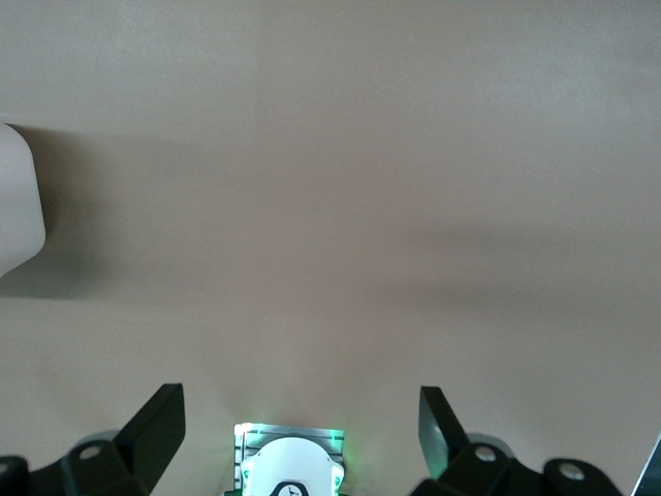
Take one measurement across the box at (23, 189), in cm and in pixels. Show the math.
Physical span: about 16.5 cm
Endpoints: (23, 137), (23, 262)
Span in the image = 262 - 137 = 125 px
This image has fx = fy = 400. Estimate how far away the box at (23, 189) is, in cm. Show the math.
Depth = focal length * physical span / span in the image = 400 * 16.5 / 125 = 52.8 cm
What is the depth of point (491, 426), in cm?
71.5
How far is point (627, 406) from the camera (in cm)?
70.4
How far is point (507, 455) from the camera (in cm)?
10.4
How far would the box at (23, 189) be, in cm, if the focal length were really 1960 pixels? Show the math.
Depth = focal length * physical span / span in the image = 1960 * 16.5 / 125 = 258.7 cm
